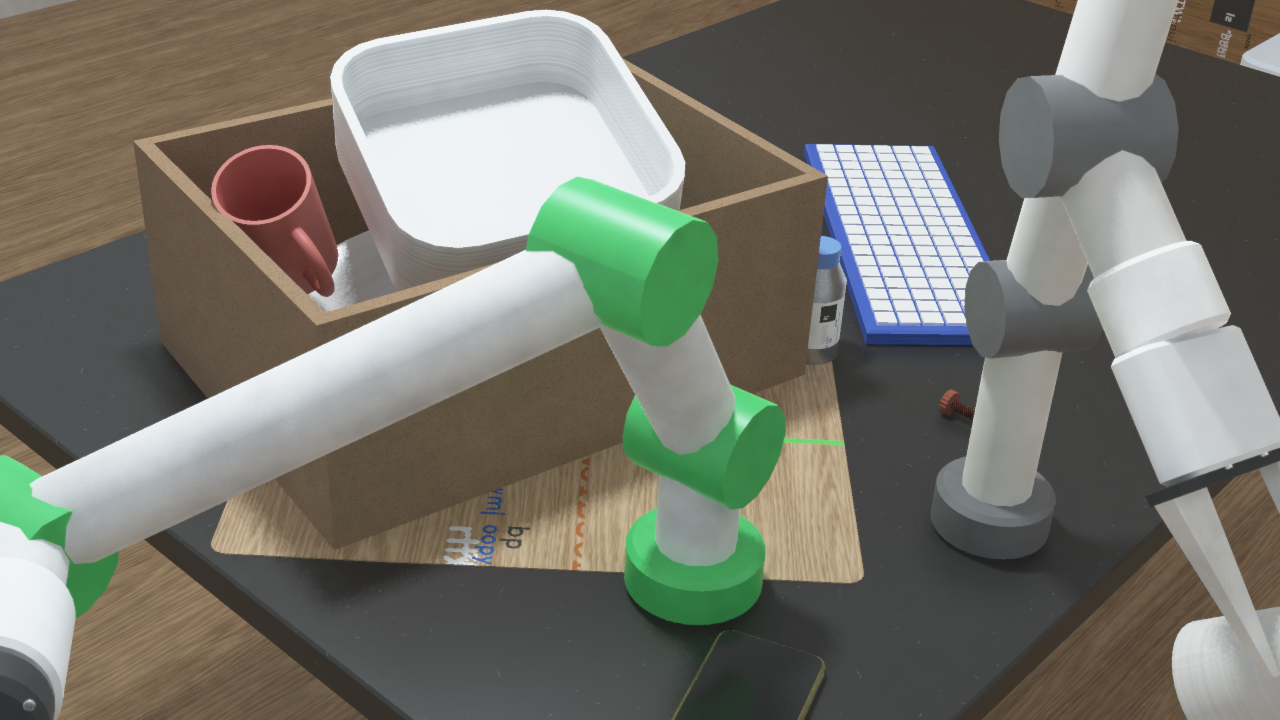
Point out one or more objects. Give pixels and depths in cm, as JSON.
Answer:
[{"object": "bin", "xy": [489, 136], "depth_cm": 119.1}, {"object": "keyboard", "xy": [899, 241], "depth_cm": 138.7}]

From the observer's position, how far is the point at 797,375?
4.008 ft

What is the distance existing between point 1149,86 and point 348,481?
535 mm

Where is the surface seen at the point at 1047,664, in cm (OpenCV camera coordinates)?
(49.7, 37.1, 192.8)

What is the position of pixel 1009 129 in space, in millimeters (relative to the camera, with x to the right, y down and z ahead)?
(186, -116, 796)

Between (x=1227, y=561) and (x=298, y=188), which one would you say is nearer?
(x=1227, y=561)

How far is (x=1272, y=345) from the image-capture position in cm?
129.6

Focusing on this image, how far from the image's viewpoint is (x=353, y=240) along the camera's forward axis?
1.202 metres

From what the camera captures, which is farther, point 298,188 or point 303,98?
point 303,98

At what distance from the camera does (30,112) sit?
3.161m

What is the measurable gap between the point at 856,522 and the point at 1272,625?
0.374 metres

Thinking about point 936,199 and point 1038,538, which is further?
point 936,199

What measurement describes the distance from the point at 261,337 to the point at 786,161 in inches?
15.65

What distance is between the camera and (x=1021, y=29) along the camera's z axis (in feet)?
6.242

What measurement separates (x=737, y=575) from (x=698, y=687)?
78 millimetres

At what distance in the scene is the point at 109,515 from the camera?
79.3cm

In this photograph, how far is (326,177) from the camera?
1.232m

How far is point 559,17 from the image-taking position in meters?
1.193
